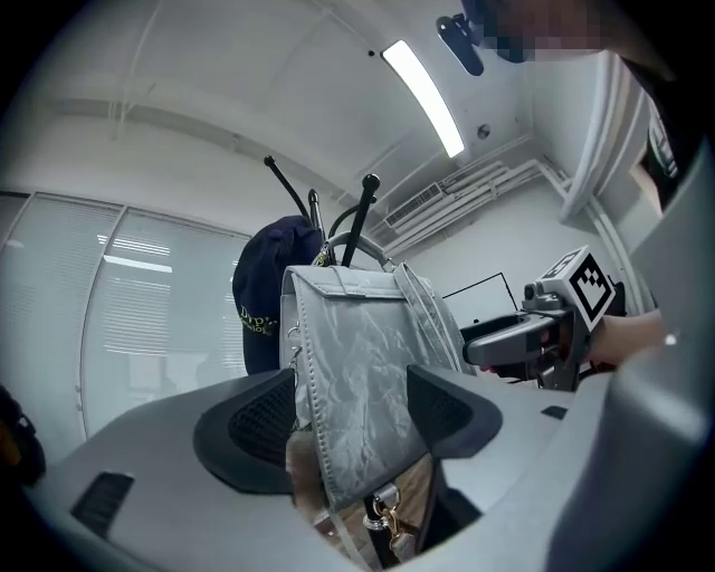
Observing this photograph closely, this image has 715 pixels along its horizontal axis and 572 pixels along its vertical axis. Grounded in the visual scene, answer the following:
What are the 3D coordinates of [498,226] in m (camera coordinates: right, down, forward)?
(1.844, -0.793, 1.734)

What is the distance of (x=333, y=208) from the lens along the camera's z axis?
6.600 feet

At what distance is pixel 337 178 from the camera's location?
1.79m

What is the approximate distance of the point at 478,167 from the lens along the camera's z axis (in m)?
1.54

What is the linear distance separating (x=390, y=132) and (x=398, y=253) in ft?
5.05

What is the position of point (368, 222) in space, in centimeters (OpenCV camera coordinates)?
(17.6, -99.2, 249.2)

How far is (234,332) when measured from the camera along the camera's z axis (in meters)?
0.83

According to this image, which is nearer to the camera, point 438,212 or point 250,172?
point 250,172

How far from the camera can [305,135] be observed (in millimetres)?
1250

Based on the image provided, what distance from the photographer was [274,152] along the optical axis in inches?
52.27

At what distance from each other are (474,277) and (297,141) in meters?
2.52

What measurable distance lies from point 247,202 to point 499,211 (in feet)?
9.41

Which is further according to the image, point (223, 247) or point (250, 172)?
point (250, 172)

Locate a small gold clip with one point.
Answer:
[394,525]

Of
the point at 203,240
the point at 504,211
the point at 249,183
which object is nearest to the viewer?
the point at 203,240

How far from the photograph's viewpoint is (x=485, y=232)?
184.7cm

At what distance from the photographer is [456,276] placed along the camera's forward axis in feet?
6.71

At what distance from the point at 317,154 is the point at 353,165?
42.5 cm
